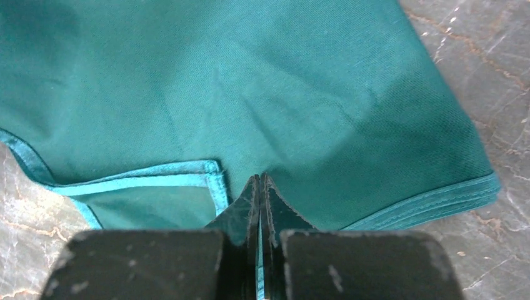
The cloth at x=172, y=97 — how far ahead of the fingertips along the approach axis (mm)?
45
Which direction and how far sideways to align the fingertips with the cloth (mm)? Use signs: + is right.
-53
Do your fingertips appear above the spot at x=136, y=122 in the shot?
no
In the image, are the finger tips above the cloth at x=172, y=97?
no
